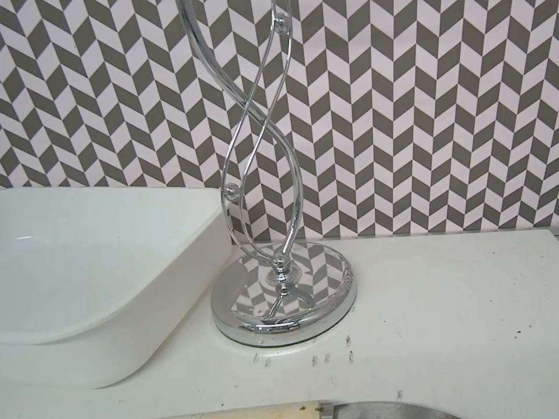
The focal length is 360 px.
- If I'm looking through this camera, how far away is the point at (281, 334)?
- 29.2 cm.
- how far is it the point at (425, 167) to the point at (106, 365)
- 37.9 cm.
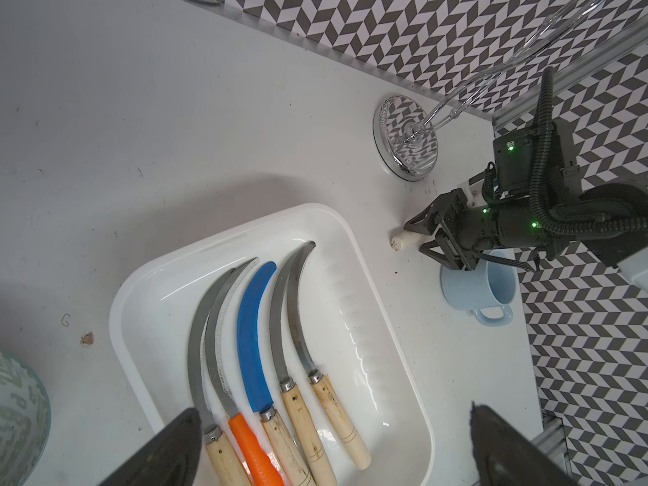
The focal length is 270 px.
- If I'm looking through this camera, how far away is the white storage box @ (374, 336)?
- 36.7 cm.
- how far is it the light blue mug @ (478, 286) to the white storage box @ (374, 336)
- 20.2 cm.
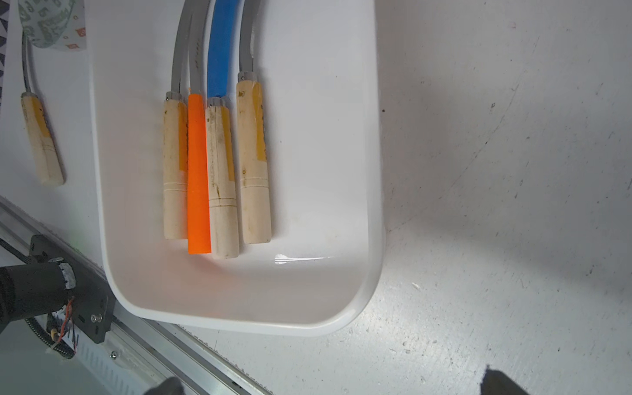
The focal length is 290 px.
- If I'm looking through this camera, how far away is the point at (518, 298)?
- 18.2 cm.
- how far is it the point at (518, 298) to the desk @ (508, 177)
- 7.0 cm.
